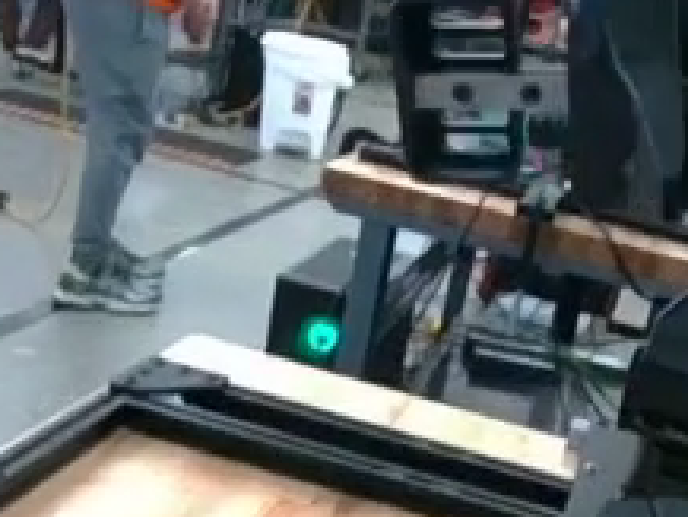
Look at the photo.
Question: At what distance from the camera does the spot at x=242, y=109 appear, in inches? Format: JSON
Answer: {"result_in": 231.8}

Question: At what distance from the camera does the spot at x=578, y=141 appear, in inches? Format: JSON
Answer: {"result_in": 11.3}

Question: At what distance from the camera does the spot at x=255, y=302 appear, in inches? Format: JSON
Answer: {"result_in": 145.6}

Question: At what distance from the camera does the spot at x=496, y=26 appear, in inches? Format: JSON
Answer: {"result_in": 11.8}

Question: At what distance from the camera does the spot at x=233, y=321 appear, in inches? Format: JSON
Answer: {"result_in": 136.5}

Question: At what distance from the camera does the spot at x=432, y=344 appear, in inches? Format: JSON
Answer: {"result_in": 100.4}

